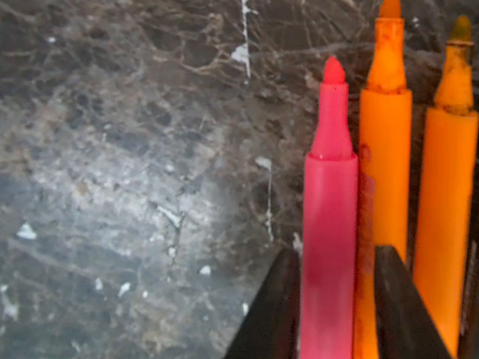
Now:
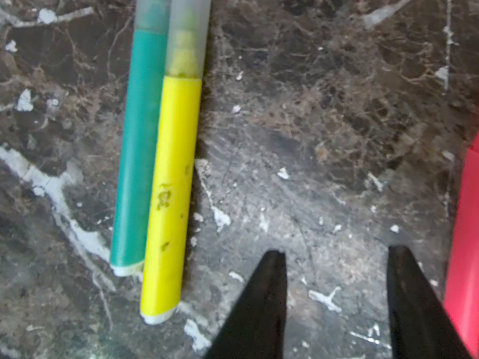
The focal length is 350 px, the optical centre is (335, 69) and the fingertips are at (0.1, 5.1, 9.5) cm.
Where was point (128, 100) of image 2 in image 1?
out of view
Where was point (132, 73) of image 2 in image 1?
out of view
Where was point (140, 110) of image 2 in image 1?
out of view
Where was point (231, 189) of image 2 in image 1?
out of view
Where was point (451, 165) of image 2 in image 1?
[269, 175]
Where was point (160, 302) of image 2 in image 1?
out of view
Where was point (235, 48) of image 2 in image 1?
out of view
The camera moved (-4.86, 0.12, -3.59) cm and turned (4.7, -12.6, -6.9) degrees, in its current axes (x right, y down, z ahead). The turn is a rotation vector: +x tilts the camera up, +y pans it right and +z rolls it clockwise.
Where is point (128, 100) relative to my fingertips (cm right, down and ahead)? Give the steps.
In image 1: out of view, so can't triangulate
Estimated depth ≈ 14.7 cm
Right of the camera = (x - centre x) * depth / focal length = (128 - 335) * 14.7 / 350 = -8.7 cm
Down from the camera = (y - centre y) * depth / focal length = (100 - 69) * 14.7 / 350 = 1.3 cm
Offset = (right, down, depth) - fingertips = (-8.7, 1.3, 14.7) - (0.1, 5.1, 9.5) = (-8.8, -3.8, 5.2) cm
Would closing now pinch that exact spot? no
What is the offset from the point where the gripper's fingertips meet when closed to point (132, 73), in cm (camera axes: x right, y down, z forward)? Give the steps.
In image 1: out of view, so can't triangulate
Estimated depth ≈ 14.6 cm
Right of the camera = (x - centre x) * depth / focal length = (132 - 335) * 14.6 / 350 = -8.5 cm
Down from the camera = (y - centre y) * depth / focal length = (73 - 69) * 14.6 / 350 = 0.2 cm
Offset = (right, down, depth) - fingertips = (-8.5, 0.2, 14.6) - (0.1, 5.1, 9.5) = (-8.6, -4.9, 5.1) cm
Would closing now pinch that exact spot? no
